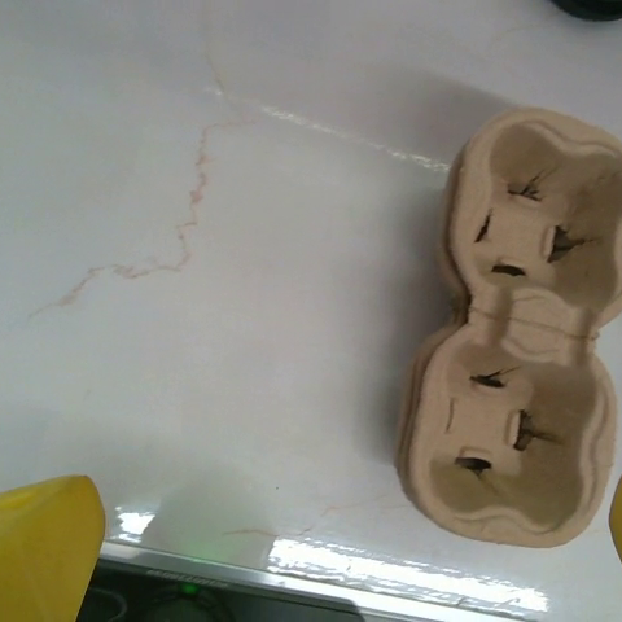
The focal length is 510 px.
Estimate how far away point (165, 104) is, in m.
0.297
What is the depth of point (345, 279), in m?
0.306
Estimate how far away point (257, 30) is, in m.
0.312
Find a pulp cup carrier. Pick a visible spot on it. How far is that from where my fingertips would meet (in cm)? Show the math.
Where the fingertips would meet: pixel (355, 499), depth ≈ 9.4 cm
Pulp cup carrier: pixel (521, 345), depth ≈ 24.9 cm
Forward = object depth − fingertip depth = 24.9 − 9.4 = 15.5 cm
Right of the fingertips ≈ 8.4 cm
Down from the fingertips ≈ -1.8 cm
Total distance = √(forward² + right² + down²) = √(15.5² + 8.4² + (-1.8)²) = 17.7 cm
